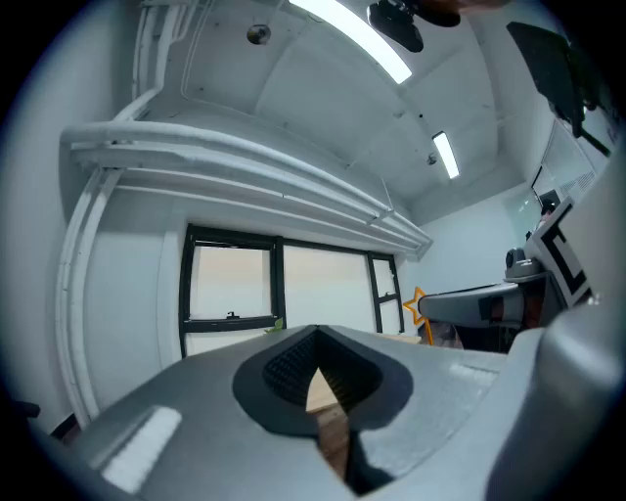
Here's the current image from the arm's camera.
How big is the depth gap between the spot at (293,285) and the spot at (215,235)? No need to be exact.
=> 0.4 m more distance.
